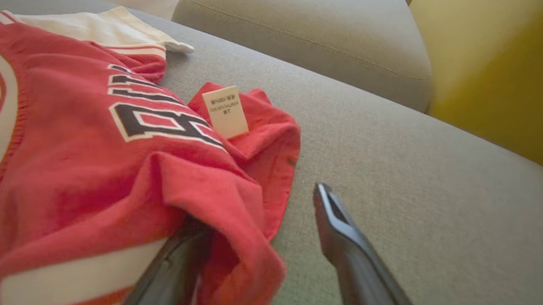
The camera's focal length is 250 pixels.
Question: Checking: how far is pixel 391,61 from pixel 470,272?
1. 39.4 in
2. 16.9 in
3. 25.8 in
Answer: 2. 16.9 in

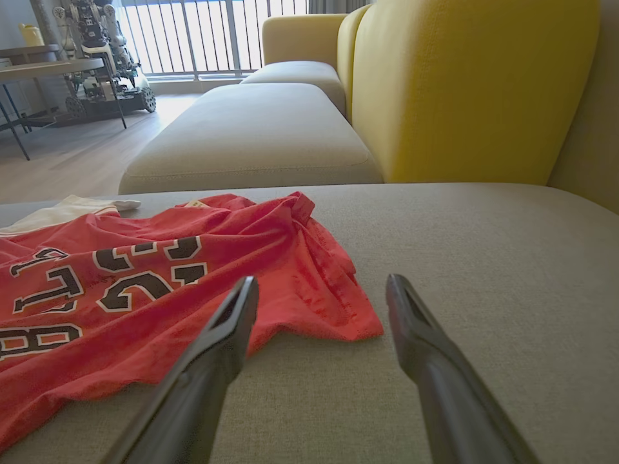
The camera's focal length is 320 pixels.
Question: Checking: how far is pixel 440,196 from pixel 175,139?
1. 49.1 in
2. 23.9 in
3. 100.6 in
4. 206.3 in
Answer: 2. 23.9 in

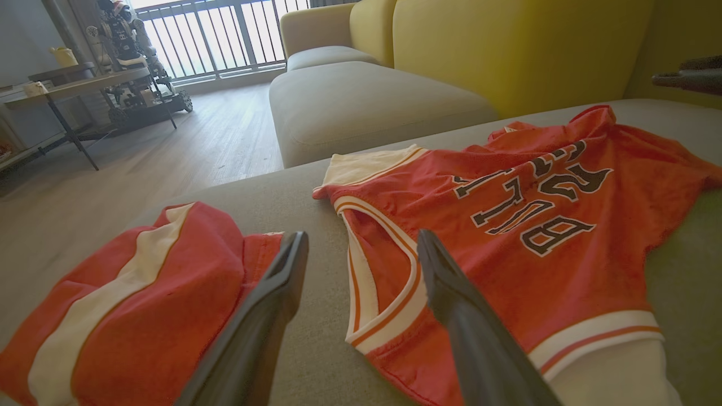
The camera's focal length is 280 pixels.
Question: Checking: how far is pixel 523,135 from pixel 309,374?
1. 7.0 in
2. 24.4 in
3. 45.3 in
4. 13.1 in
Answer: 4. 13.1 in

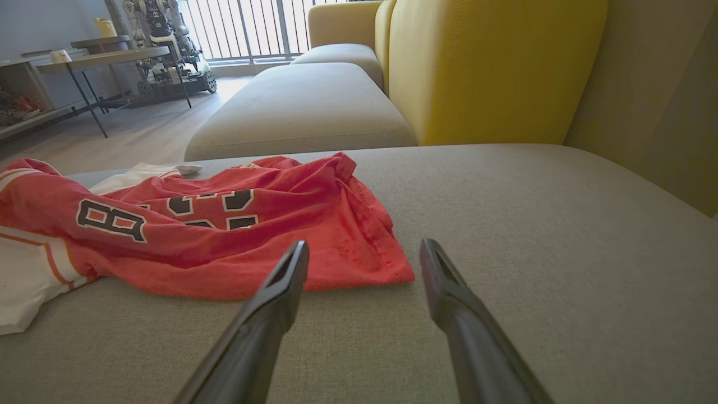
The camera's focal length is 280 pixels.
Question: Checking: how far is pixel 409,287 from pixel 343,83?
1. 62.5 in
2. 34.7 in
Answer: 2. 34.7 in

